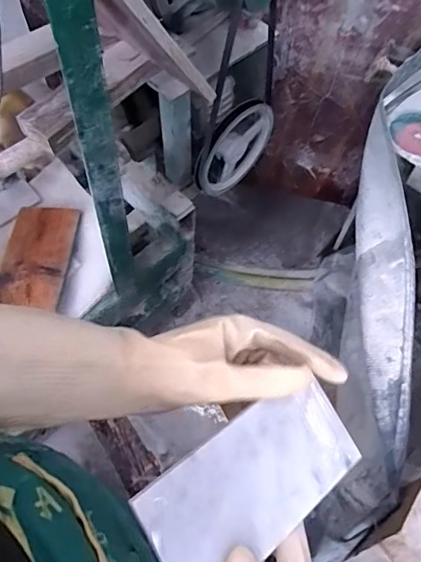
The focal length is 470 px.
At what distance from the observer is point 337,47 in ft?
3.406

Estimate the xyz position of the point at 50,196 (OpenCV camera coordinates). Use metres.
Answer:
(-0.354, -0.189, 1.043)

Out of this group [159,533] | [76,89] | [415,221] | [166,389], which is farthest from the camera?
[415,221]

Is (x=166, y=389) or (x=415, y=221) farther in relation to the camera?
(x=415, y=221)

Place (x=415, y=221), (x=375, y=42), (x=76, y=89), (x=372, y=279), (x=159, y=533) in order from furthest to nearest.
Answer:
(x=415, y=221) → (x=375, y=42) → (x=372, y=279) → (x=76, y=89) → (x=159, y=533)

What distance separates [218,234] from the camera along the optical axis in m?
1.524

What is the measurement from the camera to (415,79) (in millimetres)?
673

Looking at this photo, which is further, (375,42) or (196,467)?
(375,42)

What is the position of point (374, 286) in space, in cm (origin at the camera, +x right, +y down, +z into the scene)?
(24.8, 0.7, 71.1)

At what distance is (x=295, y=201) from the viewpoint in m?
1.591

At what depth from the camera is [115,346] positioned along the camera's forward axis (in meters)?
0.334

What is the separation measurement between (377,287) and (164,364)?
1.555ft

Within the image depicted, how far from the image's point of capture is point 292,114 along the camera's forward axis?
4.142 ft

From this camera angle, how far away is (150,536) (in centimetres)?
28.9

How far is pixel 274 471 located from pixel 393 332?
402 mm

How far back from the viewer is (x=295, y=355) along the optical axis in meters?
0.360

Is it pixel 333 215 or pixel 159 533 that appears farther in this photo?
pixel 333 215

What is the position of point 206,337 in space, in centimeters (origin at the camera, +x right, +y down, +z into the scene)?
(-0.3, 4.0, 34.7)

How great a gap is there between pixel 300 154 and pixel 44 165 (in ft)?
2.468

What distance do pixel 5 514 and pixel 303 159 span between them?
4.255 ft

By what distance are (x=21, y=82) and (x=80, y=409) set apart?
0.629 metres

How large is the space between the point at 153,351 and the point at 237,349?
0.202 feet

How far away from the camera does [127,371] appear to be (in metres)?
0.328
